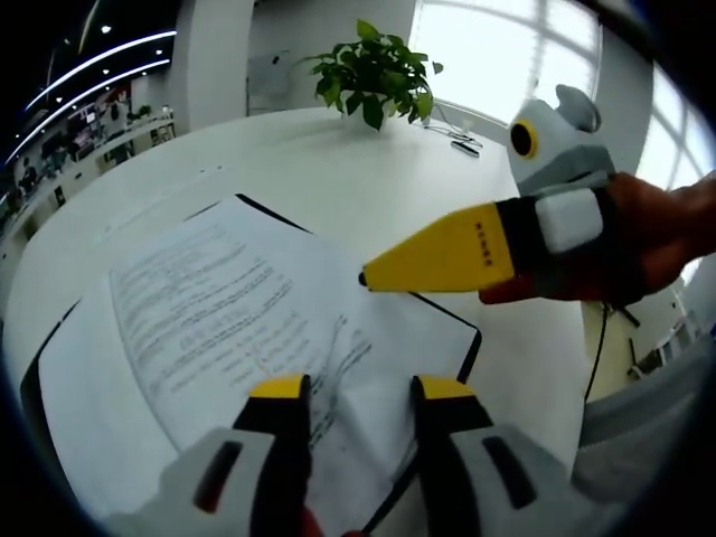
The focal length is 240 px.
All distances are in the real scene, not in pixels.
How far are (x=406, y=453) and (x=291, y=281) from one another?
0.14 meters

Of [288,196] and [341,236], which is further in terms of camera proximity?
[288,196]

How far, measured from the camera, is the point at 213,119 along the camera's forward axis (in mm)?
1815

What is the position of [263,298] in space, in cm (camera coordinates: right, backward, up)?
(-6.8, -15.5, -2.1)

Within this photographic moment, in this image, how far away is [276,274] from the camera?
173 millimetres

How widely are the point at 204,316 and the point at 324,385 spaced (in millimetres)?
96

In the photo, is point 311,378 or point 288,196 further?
point 288,196

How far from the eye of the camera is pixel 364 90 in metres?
0.51

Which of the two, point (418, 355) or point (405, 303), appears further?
point (405, 303)

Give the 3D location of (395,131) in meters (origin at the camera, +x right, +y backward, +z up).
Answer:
(0.119, -0.710, 0.473)

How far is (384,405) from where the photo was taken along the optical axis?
0.363 ft

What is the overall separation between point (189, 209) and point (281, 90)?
305.5cm

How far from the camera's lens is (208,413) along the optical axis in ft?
0.30

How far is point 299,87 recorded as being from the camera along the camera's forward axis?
2135 mm

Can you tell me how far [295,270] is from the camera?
17.8 cm

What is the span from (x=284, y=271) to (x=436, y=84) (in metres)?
2.38

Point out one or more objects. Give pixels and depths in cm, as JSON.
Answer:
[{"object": "page", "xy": [203, 303], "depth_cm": 14.2}]

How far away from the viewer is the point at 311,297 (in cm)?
16.1
